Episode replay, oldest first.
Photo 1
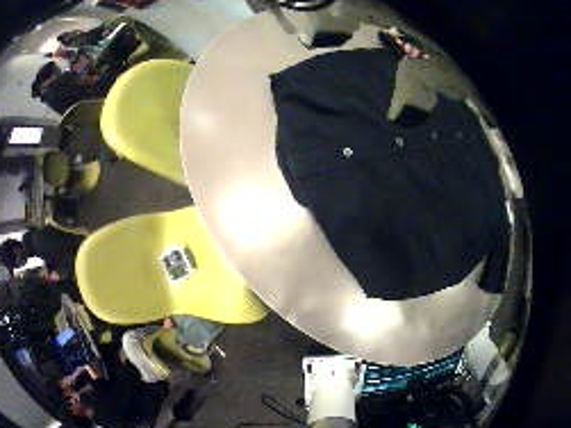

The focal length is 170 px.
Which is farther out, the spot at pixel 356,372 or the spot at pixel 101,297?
The spot at pixel 101,297 is farther.
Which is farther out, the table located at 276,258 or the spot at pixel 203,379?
The spot at pixel 203,379 is farther.
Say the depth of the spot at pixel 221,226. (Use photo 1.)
276 millimetres.
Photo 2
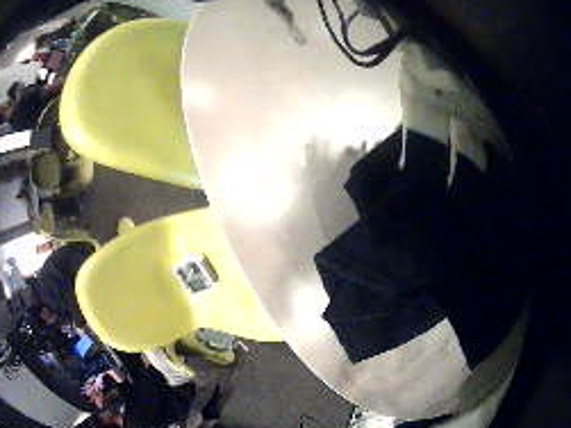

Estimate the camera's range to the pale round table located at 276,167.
Approximately 144 millimetres.
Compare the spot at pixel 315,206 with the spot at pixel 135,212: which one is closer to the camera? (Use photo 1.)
The spot at pixel 315,206, it seems.
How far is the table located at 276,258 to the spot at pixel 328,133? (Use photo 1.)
Just about 203 millimetres.
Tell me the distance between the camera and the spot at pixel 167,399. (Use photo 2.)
I'd say 446 millimetres.
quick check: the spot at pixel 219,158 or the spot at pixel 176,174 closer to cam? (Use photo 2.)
Pretty sure it's the spot at pixel 219,158.
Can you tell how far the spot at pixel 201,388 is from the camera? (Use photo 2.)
Approximately 602 millimetres.
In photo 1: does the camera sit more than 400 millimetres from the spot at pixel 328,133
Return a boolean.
False
